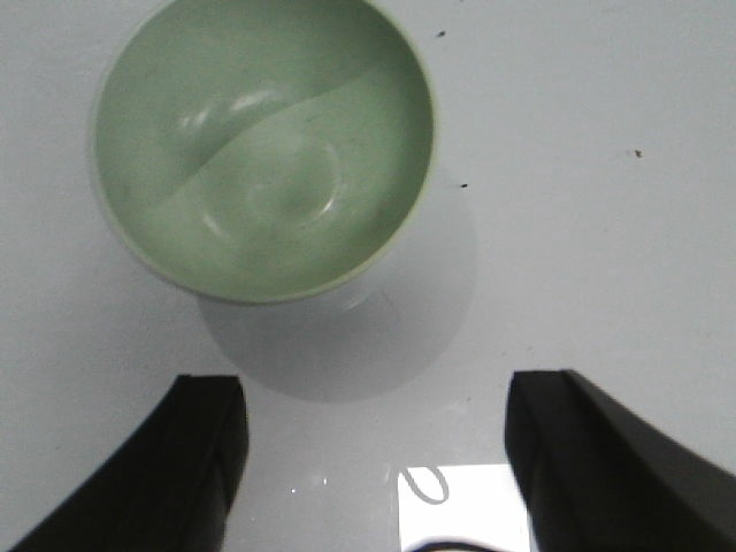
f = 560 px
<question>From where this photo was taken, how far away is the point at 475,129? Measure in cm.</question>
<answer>Around 29.0 centimeters</answer>
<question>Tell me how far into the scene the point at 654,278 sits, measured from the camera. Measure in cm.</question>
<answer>Around 27.8 centimeters</answer>
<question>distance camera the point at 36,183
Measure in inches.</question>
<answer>Around 10.9 inches</answer>
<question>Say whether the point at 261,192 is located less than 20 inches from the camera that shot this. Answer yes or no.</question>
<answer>Yes</answer>
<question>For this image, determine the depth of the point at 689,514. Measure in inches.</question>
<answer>Around 2.7 inches</answer>
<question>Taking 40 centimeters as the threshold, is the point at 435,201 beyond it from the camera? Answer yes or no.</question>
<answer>No</answer>
